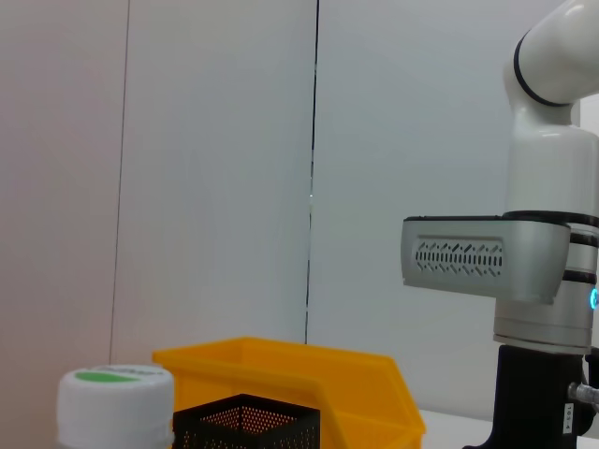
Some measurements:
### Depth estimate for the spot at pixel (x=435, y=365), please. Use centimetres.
It's roughly 85.7 cm from the lens.

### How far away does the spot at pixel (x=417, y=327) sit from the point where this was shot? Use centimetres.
I'd estimate 87.2 cm.

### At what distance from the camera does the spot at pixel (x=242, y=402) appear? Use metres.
Estimated at 0.428 m.

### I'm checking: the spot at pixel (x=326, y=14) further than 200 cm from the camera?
no

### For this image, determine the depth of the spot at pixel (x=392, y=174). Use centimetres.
90.2 cm, roughly.

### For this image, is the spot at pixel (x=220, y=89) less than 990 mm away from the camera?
yes

